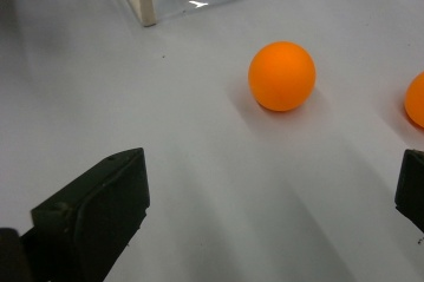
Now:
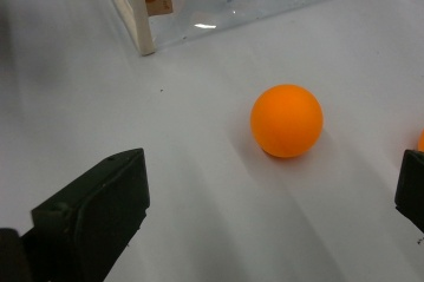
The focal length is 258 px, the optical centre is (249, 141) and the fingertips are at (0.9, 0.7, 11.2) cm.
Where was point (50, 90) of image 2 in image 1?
[56, 56]
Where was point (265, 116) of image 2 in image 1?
[262, 70]
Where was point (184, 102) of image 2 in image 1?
[185, 66]
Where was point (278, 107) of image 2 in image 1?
[275, 61]
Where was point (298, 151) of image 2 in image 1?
[293, 104]
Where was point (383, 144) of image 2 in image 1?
[372, 101]
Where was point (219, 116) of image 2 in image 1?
[218, 78]
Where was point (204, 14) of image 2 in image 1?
out of view
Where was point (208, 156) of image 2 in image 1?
[208, 112]
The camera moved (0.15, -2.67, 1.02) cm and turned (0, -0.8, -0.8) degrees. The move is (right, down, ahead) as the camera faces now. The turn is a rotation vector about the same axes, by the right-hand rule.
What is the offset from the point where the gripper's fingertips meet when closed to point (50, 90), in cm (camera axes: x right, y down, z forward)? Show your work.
Match in image 1: (56, 56)
Lens distortion: small
Without the rotation = (56, 56) rotated by (0, 0.8, 0.8) degrees = (63, 54)
Shift in y = 54 − 90 = -36 px
Pixels from centre = 54 − 141 = -87 px
Depth = (focal length × move down − pixels from centre × move ahead) ÷ shift = (258 × (-2.67) − (-87) × 1.02) ÷ (-36) = (-688.86 − (-88.74)) ÷ (-36) = -600.12 ÷ (-36) = 16.7 cm
Right of the camera ≈ -13.1 cm
Down from the camera ≈ -3.3 cm
Offset = (right, down, depth) − fingertips = (-13.1, -3.3, 16.7) − (0.9, 0.7, 11.2) = (-14.0, -4.0, 5.5) cm
Between the fingers? no
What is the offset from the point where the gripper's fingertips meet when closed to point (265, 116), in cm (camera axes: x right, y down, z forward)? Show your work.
Match in image 1: (262, 70)
Lens distortion: small
Without the rotation = (262, 70) rotated by (0, 0.8, 0.8) degrees = (267, 70)
Shift in y = 70 − 116 = -46 px
Pixels from centre = 70 − 141 = -71 px
Depth = (focal length × move down − pixels from centre × move ahead) ÷ shift = (258 × (-2.67) − (-71) × 1.02) ÷ (-46) = (-688.86 − (-72.42)) ÷ (-46) = -616.44 ÷ (-46) = 13.4 cm
Right of the camera = (x − centre x) × depth ÷ focal length = (265 − 249) × 13.4 ÷ 258 = 0.8 cm
Down from the camera = (y − centre y) × depth ÷ focal length = (116 − 141) × 13.4 ÷ 258 = -1.3 cm
Offset = (right, down, depth) − fingertips = (0.8, -1.3, 13.4) − (0.9, 0.7, 11.2) = (-0.1, -2.0, 2.2) cm
Between the fingers? no
